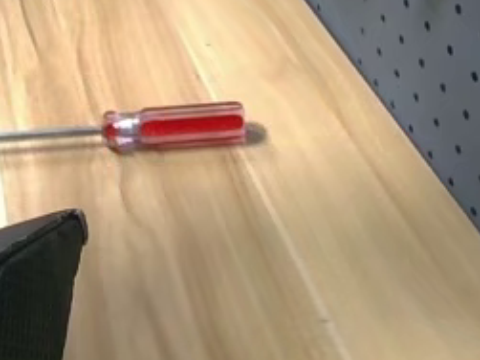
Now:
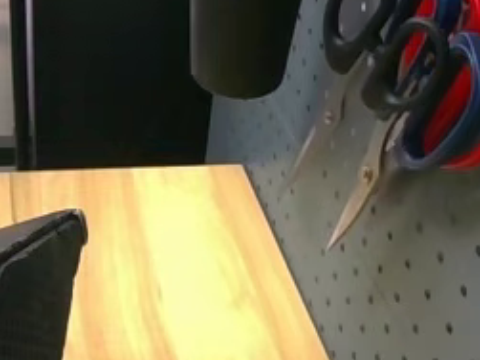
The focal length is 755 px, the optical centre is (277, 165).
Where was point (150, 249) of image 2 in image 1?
[179, 38]
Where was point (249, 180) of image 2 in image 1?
out of view
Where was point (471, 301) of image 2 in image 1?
out of view
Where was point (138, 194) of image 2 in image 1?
out of view
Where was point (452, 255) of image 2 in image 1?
out of view
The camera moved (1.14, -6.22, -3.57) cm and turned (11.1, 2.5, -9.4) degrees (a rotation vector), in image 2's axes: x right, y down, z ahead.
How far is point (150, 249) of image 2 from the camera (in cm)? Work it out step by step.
In image 1: (179, 38)
Lens distortion: small
Without the rotation = (179, 38) rotated by (-11.1, -2.5, 9.4) degrees = (157, 168)
Parallax in y = 168 - 249 = -81 px
Pixels from centre = 168 - 165 = 3 px
Depth = (focal length · move down - pixels from centre · move ahead) / parallax = (755 · (-6.22) - 3 · (-3.57)) / (-81) = (-4696.1 - (-10.71)) / (-81) = -4685.39 / (-81) = 57.8 cm
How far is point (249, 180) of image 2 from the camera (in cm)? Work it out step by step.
In image 1: out of view, so can't triangulate
Depth by eye ≈ 68.0 cm
